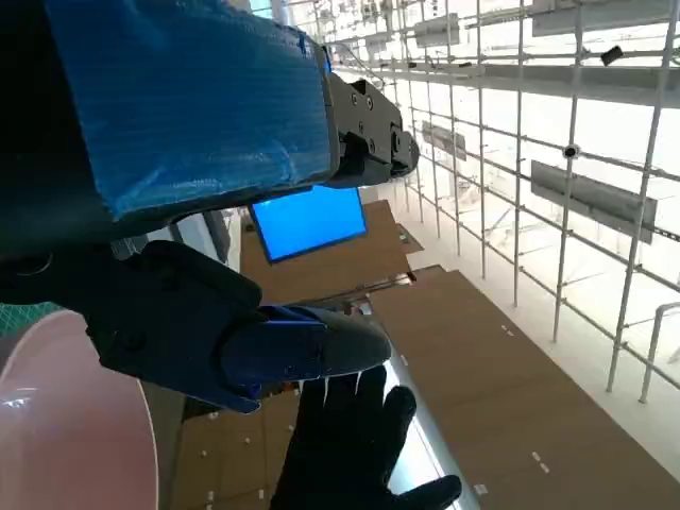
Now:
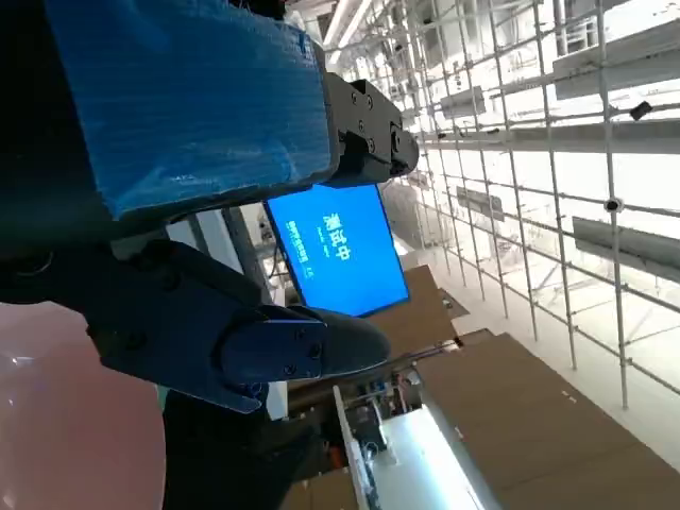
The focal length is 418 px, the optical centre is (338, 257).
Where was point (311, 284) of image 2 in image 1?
[268, 212]
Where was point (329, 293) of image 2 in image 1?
[286, 223]
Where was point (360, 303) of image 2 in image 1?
[317, 234]
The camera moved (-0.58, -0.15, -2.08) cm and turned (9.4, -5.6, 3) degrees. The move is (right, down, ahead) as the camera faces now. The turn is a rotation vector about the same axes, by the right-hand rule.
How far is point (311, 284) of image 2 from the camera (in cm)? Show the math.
In image 1: (268, 212)
Lens distortion: small
Without the rotation = (268, 212) rotated by (-9.4, 5.6, -3) degrees = (309, 284)
Disparity in x = 309 - 311 = -2 px, too small to triangulate
Depth: about 128.3 cm
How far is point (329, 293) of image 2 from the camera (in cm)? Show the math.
In image 1: (286, 223)
Lens distortion: small
Without the rotation = (286, 223) rotated by (-9.4, 5.6, -3) degrees = (327, 293)
Disparity in x = 327 - 329 = -2 px, too small to triangulate
Depth: about 130.1 cm
